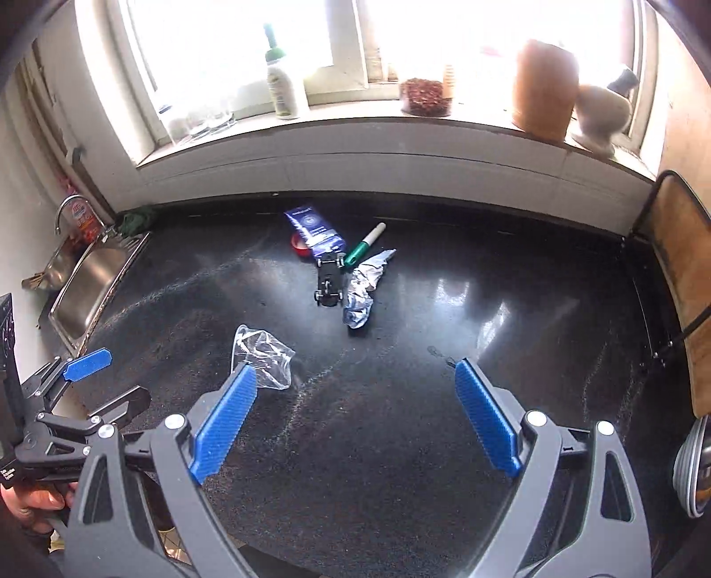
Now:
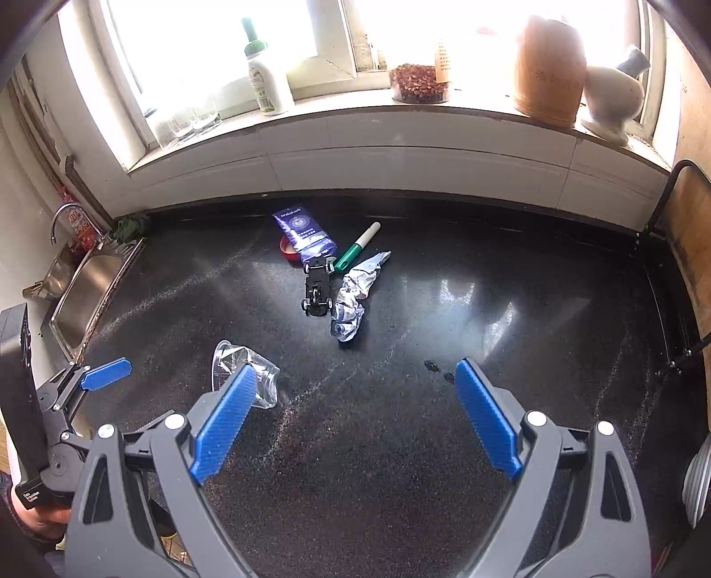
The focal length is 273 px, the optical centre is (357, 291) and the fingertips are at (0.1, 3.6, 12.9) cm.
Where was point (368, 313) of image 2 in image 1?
[376, 303]
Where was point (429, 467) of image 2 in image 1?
[433, 444]
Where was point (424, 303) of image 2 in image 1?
[427, 296]
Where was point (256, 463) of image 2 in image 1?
[269, 443]
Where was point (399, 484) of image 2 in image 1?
[406, 459]
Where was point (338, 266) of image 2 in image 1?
[347, 262]
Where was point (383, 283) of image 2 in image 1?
[389, 277]
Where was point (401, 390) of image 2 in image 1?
[407, 373]
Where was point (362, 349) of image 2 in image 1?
[370, 336]
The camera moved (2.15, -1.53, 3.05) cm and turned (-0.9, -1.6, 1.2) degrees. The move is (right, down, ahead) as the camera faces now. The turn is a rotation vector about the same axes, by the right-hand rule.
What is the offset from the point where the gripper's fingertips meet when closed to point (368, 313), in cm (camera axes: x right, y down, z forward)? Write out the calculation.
In image 1: (376, 303)
Lens distortion: small
Without the rotation = (376, 303) rotated by (0.9, 1.6, -1.2) degrees = (384, 298)
Parallax in x = 384 − 368 = 16 px
Pixels from centre = 384 − 357 = 27 px
Depth = (focal length × move right − pixels from centre × move ahead) ÷ parallax = (273 × 2.15 − 27 × 3.05) ÷ 16 = (586.95 − 82.35) ÷ 16 = 504.6 ÷ 16 = 31.5 cm
Right of the camera = (x − centre x) × depth ÷ focal length = (368 − 357) × 31.5 ÷ 273 = 1.3 cm
Down from the camera = (y − centre y) × depth ÷ focal length = (313 − 291) × 31.5 ÷ 273 = 2.5 cm
Offset = (right, down, depth) − fingertips = (1.3, 2.5, 31.5) − (0.1, 3.6, 12.9) = (1.2, -1.1, 18.6) cm
Between the fingers? no
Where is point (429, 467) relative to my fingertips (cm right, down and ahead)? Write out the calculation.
In image 1: (433, 444)
Lens distortion: too large to triangulate
Estimated depth ≈ 21.7 cm
Right of the camera ≈ 6.9 cm
Down from the camera ≈ 17.0 cm
Offset = (right, down, depth) − fingertips = (6.9, 17.0, 21.7) − (0.1, 3.6, 12.9) = (6.8, 13.4, 8.8) cm
Between the fingers? no
